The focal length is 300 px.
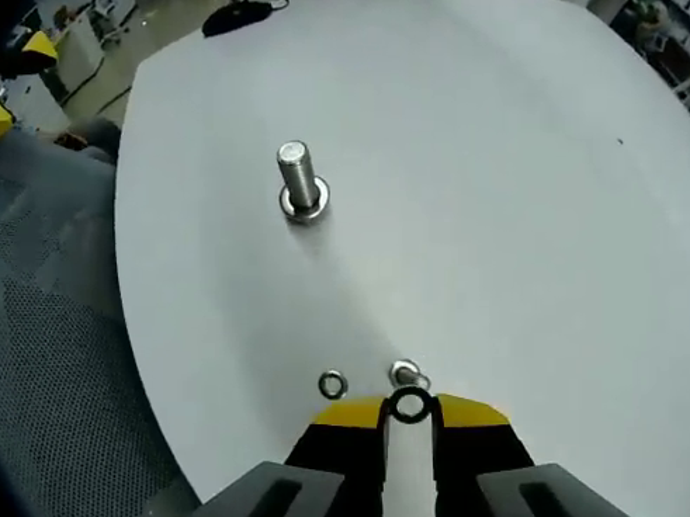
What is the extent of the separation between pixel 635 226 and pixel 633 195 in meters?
0.046

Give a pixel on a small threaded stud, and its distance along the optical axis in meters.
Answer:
(402, 375), 0.176 meters

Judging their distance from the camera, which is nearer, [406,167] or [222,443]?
[222,443]

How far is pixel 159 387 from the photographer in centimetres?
18.1

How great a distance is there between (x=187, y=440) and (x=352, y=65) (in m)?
0.376

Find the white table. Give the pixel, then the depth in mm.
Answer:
[517, 183], 222 mm

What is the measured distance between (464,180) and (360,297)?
0.127 meters

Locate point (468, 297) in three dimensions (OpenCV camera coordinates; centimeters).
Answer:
(8.5, 2.7, 19.3)

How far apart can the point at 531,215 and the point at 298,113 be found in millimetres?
227

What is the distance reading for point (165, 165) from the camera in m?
0.245

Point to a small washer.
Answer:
(411, 405)

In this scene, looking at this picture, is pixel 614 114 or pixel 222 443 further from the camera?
pixel 614 114

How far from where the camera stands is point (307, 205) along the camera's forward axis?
7.95 inches

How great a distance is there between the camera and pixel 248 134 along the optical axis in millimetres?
248

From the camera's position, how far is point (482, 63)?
27.9 centimetres

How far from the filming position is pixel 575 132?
24.5 cm

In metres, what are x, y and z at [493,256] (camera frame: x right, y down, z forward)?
(0.110, -0.002, 0.201)

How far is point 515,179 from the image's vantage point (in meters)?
0.223

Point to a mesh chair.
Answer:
(40, 353)

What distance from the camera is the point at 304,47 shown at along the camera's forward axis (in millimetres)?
293

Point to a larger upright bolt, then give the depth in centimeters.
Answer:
(300, 183), 17.7 centimeters

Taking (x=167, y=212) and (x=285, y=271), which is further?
(x=167, y=212)
